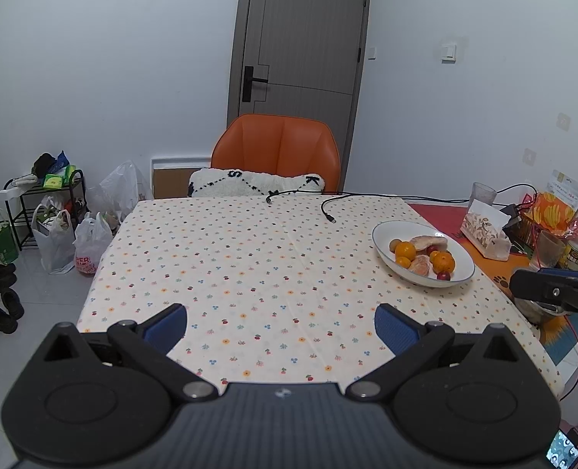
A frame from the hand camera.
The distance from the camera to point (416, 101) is 1.29 metres.
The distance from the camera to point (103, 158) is 1.56 metres.
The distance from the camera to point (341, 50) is 1.64 metres.
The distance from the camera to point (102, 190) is 1.41 metres.
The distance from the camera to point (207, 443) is 0.04 metres.
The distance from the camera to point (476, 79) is 0.89 metres.
